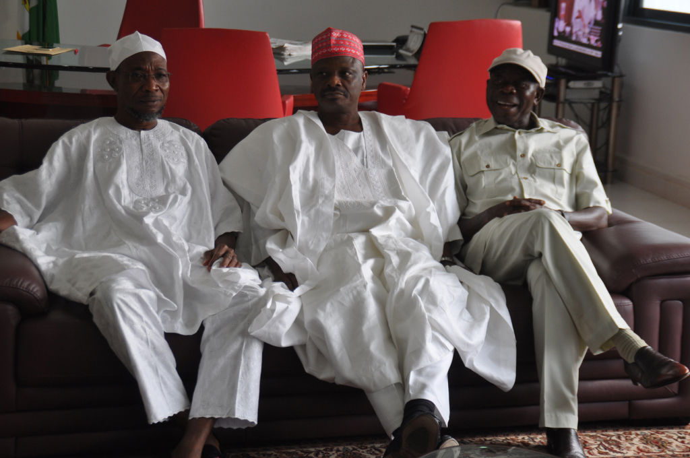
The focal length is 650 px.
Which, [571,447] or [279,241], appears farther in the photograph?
[279,241]

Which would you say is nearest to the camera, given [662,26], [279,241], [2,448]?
[2,448]

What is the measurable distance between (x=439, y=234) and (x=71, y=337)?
48.0 inches

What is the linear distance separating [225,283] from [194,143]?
2.07 feet

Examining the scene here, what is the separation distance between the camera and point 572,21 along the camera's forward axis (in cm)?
504

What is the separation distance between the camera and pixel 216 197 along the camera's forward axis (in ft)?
7.52

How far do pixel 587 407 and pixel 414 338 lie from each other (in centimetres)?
67

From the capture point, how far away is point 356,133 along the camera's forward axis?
2.40 meters

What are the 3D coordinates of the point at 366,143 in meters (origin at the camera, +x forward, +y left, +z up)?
(2.40, -0.08, 0.32)

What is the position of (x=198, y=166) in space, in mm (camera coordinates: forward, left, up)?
(2271, 515, 219)

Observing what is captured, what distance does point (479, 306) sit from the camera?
1960mm

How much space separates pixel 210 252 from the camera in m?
2.12

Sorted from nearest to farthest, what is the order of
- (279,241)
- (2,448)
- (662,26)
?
(2,448), (279,241), (662,26)

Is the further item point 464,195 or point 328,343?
point 464,195

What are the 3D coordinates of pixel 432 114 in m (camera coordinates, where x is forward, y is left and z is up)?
(3.67, -0.50, 0.65)

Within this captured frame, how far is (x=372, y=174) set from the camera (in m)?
2.36

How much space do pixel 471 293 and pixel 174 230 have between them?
3.23ft

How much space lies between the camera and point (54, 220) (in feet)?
6.98

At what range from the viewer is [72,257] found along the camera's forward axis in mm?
1974

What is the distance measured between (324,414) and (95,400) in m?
0.66

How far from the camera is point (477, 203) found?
2430 millimetres

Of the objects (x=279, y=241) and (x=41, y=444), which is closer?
(x=41, y=444)

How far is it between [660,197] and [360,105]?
2313 mm
